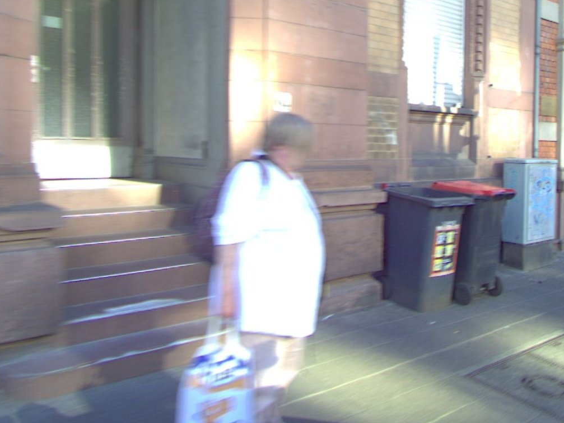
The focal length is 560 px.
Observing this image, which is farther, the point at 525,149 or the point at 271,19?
the point at 525,149

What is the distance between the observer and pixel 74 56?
539cm

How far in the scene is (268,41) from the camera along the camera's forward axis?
424 cm

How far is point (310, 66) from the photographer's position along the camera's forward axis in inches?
177

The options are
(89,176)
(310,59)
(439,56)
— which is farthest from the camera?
(439,56)

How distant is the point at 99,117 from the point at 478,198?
374 cm

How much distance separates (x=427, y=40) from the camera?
20.2 feet

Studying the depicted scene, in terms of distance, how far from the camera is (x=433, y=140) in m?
6.20

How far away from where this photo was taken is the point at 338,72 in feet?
15.3

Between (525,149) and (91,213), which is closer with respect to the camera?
(91,213)

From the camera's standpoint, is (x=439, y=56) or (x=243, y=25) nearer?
(x=243, y=25)

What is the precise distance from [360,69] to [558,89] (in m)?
4.15

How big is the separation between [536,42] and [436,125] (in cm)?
217

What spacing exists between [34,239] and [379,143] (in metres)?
3.21

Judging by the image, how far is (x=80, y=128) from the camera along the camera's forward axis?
553 centimetres

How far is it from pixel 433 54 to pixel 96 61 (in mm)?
3679

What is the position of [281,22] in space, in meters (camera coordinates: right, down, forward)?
(0.00, -1.44, 4.29)

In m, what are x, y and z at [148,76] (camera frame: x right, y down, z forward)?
(-1.36, -1.32, 5.61)

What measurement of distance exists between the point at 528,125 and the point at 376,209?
325cm

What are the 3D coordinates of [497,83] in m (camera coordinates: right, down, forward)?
(2.62, -1.49, 6.55)

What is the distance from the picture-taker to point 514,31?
6.77m

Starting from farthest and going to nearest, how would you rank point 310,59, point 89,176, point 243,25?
point 89,176
point 310,59
point 243,25

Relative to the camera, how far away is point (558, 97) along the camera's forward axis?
7553 mm
